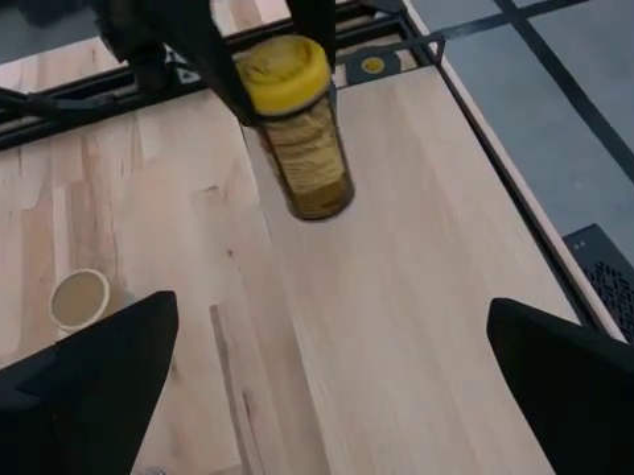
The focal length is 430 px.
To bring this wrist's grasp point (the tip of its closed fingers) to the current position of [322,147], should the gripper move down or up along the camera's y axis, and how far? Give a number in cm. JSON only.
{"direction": "up", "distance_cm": 7.0}

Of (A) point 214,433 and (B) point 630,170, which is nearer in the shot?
(A) point 214,433

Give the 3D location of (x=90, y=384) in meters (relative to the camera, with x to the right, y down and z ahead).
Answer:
(-0.037, 0.024, 0.067)

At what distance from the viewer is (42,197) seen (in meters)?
0.56

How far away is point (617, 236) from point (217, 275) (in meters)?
1.39

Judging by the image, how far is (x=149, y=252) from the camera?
516 millimetres

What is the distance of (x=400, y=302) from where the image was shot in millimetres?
322

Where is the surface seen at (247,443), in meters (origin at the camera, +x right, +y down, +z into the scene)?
(-0.069, 0.205, 0.417)

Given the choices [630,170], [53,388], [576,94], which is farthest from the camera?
[576,94]

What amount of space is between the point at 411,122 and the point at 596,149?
1.46m

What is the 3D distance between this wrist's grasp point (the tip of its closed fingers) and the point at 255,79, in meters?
0.14

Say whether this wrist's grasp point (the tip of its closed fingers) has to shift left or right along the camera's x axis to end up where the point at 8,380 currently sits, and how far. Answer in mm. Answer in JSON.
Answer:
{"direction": "left", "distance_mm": 50}

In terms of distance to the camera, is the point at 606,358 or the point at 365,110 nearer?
the point at 606,358

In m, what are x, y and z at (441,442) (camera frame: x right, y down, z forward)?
(0.081, 0.133, 0.279)

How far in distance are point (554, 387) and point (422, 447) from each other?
0.22 m

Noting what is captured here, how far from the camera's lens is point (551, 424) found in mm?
87

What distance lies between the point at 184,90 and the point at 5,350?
0.41 metres

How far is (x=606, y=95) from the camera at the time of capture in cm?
164.3

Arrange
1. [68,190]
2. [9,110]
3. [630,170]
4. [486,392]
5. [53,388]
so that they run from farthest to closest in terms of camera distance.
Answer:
[630,170], [9,110], [68,190], [486,392], [53,388]

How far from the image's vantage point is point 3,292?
503mm

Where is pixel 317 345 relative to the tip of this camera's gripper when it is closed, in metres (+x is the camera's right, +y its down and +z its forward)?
(-0.005, 0.059, 0.202)

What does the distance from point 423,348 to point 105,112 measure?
0.55m

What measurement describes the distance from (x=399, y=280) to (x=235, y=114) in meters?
0.18

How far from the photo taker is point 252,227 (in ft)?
1.72

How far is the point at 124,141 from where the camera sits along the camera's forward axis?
1.950 feet

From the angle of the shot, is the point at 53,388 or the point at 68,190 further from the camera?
the point at 68,190

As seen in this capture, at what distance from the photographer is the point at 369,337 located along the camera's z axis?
312 millimetres
